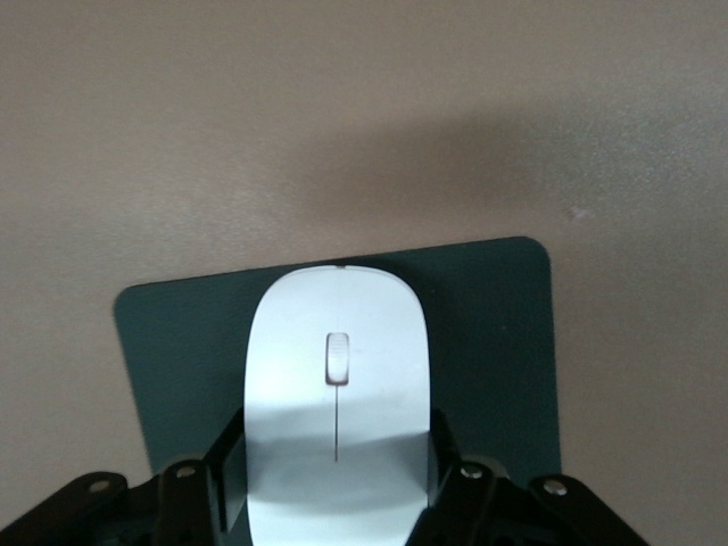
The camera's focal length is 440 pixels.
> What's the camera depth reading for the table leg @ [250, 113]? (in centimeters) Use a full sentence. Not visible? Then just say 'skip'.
skip
